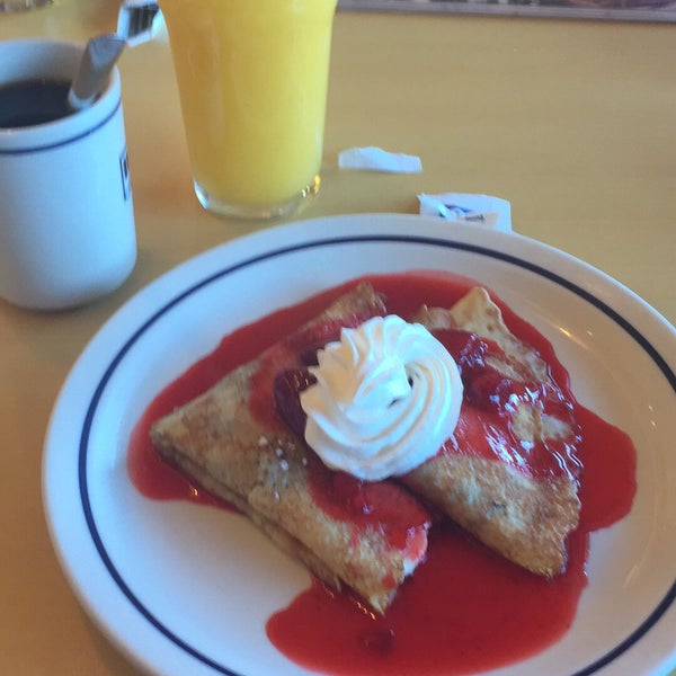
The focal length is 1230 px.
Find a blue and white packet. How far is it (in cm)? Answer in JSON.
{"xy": [469, 210], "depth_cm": 65.1}
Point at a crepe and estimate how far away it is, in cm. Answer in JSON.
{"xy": [298, 473], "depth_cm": 51.0}
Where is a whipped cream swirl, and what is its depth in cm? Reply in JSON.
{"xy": [382, 399], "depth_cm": 50.2}
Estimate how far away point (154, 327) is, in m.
0.554
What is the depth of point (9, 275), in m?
0.564
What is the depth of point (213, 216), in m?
0.650
